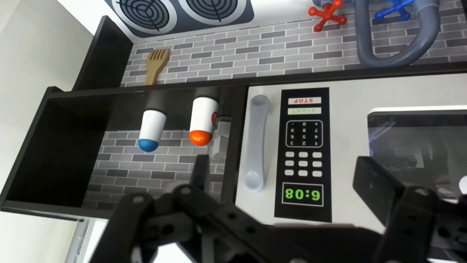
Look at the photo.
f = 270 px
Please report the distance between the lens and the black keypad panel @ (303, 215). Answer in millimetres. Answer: 233mm.
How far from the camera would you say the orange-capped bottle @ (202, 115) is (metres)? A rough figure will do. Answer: 0.33m.
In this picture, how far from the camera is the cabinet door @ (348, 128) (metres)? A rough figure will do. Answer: 0.25m.
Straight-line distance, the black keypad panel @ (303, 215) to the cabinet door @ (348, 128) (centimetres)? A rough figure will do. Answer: 9cm.
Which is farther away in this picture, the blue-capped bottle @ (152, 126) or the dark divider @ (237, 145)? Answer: The blue-capped bottle.
